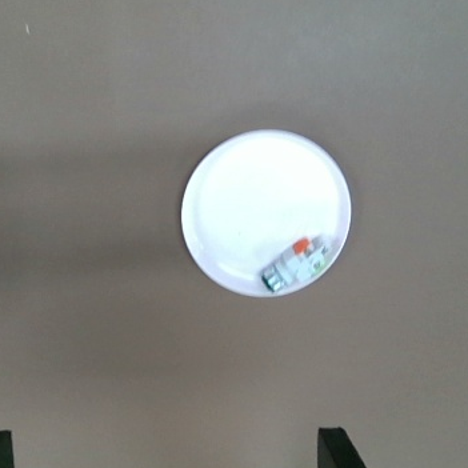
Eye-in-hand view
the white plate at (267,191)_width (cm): 18.5
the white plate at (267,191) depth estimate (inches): 22.5
